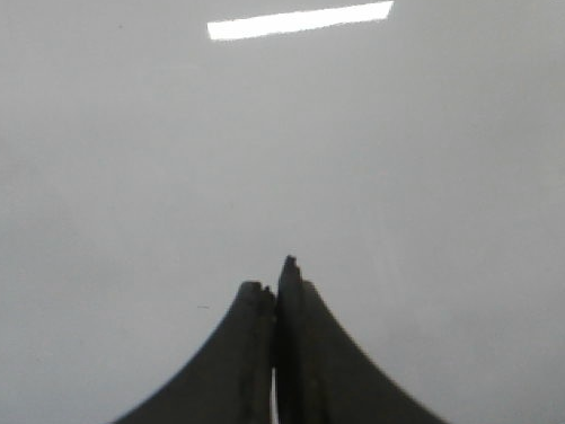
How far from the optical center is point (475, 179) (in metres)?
0.380

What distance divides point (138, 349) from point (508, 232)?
0.266m

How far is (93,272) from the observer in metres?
0.349

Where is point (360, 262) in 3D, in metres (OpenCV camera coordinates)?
(0.053, 0.034, 0.381)

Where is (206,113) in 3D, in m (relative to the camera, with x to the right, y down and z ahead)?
(-0.047, -0.061, 0.339)

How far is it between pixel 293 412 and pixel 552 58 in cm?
35.9

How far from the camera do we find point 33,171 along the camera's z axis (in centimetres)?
33.0

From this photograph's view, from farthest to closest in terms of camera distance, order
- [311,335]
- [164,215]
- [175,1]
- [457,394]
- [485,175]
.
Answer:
[457,394]
[485,175]
[164,215]
[175,1]
[311,335]

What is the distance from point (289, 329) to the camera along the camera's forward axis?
0.106 m

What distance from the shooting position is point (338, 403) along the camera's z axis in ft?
0.242

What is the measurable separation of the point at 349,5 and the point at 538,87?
0.141 meters

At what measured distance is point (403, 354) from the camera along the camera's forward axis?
40.4 cm

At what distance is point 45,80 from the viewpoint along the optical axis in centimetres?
31.9

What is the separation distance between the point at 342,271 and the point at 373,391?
11.97 inches

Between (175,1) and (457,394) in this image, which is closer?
(175,1)

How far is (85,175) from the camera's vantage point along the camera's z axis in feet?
1.098

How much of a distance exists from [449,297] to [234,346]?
33.3cm

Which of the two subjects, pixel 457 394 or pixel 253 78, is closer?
pixel 253 78

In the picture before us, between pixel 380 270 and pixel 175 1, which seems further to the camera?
pixel 380 270

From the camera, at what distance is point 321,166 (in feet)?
1.181

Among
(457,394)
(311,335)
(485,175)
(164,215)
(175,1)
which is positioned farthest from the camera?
(457,394)

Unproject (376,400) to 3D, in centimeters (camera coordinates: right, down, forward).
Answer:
(1.2, 2.5, 7.5)

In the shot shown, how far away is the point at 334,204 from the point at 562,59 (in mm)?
180
